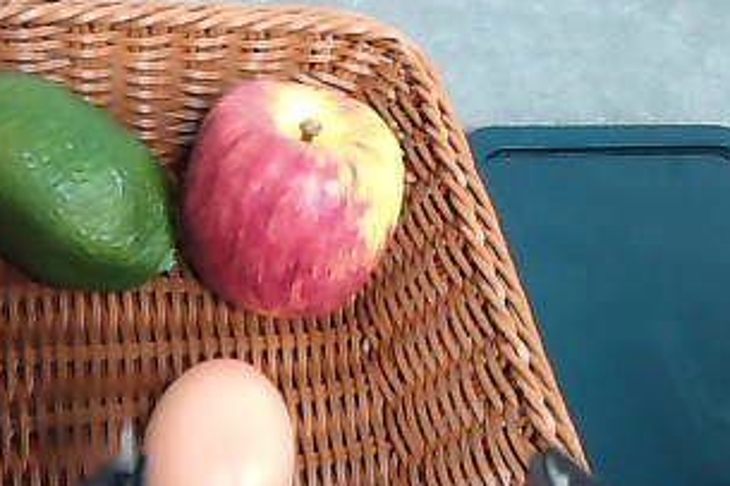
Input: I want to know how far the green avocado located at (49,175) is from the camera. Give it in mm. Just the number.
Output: 322
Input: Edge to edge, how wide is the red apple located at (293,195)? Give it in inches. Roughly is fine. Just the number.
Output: 3
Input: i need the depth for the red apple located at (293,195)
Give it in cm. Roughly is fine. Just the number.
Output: 32
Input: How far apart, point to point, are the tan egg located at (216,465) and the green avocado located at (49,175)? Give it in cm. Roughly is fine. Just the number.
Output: 10
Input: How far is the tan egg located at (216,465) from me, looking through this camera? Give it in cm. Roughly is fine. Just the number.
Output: 30
